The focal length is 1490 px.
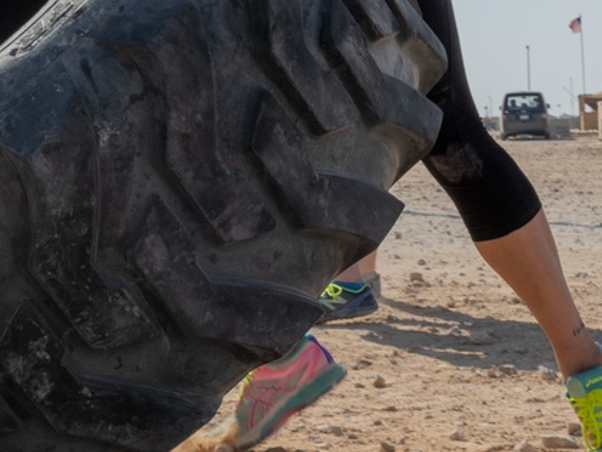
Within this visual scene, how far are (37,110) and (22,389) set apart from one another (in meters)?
0.33

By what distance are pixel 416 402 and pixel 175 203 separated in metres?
1.94

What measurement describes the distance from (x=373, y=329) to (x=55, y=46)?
3.05 m

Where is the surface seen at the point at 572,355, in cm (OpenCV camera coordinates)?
(50, 24, 281)

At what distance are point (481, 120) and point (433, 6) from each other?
0.31 meters

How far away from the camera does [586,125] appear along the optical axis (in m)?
44.0

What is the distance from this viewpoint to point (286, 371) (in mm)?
3000

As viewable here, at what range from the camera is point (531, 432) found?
126 inches

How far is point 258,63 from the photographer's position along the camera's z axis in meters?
1.87

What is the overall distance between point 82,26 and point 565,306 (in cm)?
132

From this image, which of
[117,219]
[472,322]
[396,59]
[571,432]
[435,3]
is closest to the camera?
[117,219]

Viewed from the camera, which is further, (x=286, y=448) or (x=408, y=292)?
(x=408, y=292)

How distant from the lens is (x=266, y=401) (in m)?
2.98

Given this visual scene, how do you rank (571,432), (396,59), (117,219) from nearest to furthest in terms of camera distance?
1. (117,219)
2. (396,59)
3. (571,432)

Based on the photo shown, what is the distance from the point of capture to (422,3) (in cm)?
271

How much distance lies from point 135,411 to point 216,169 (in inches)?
12.4

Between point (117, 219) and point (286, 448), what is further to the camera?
point (286, 448)

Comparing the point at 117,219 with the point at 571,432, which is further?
the point at 571,432

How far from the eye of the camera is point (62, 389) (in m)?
1.77

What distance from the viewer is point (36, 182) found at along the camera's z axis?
1.69m

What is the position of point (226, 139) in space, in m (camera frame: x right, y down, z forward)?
(-0.09, -0.11, 1.82)

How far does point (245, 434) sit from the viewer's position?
9.88 ft

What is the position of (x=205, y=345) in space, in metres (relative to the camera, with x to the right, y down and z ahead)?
(-0.12, 0.15, 1.84)
